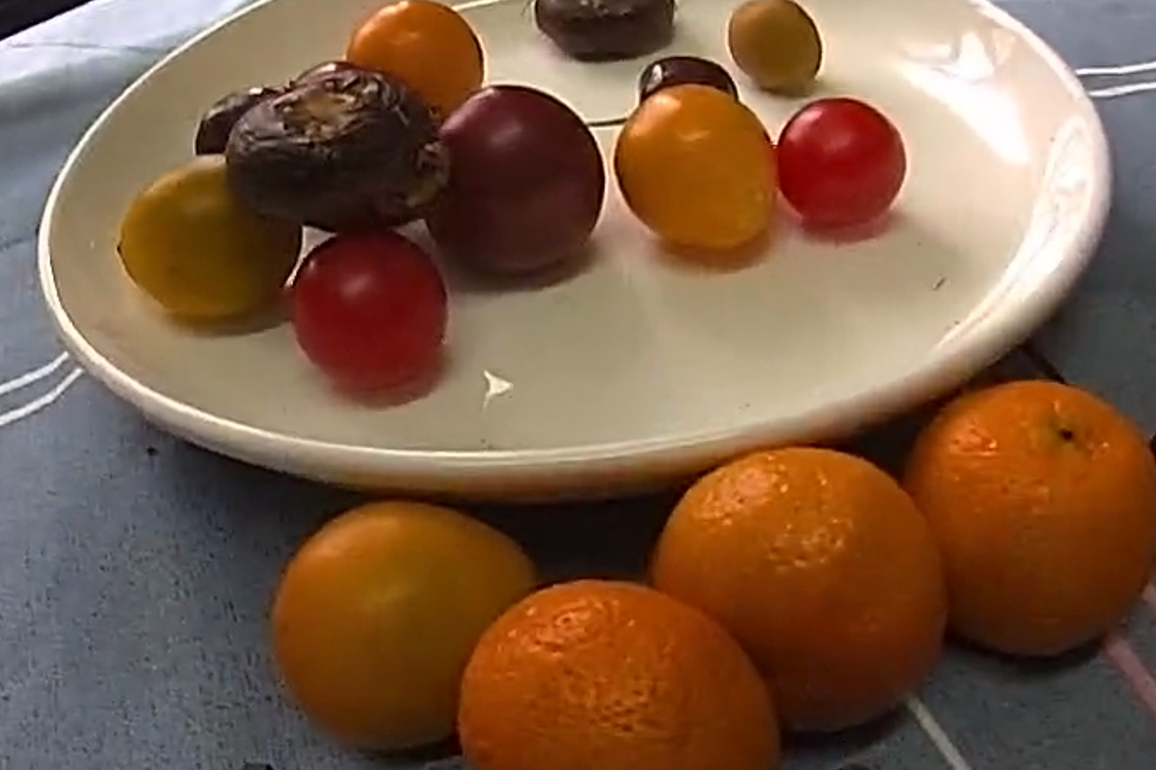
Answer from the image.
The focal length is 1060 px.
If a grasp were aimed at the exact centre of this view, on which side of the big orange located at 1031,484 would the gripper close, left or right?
left
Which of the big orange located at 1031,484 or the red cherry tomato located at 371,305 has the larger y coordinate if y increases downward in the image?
the big orange
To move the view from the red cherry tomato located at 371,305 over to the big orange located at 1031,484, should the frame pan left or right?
right
